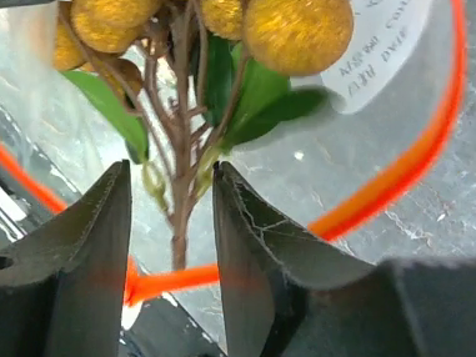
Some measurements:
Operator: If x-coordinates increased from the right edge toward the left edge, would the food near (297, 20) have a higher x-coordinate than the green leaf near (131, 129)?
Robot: no
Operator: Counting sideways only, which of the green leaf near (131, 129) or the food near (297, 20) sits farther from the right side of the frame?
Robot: the green leaf
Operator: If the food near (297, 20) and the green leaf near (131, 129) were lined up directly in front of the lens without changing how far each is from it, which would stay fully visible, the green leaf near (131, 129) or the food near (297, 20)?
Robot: the food
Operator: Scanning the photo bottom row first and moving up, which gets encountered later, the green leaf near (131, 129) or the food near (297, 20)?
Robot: the food
